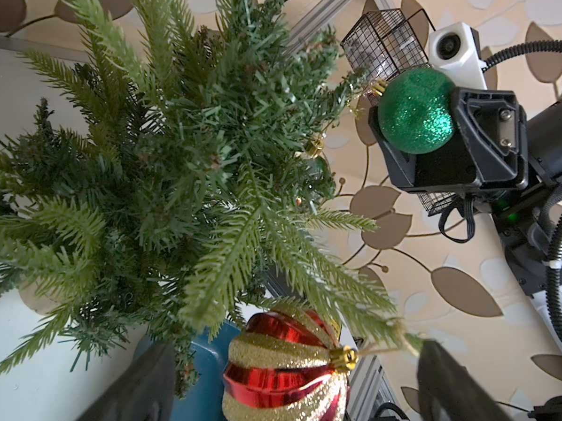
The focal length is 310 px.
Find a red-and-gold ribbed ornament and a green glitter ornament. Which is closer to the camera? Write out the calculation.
Red-and-gold ribbed ornament: pixel (287, 382), depth: about 15.7 cm
Green glitter ornament: pixel (416, 111), depth: about 22.9 cm
Compare the depths: 15.7 < 22.9
Closer to the camera: red-and-gold ribbed ornament
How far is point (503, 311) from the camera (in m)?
0.669
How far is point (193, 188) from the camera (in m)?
0.141
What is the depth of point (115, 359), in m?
0.370
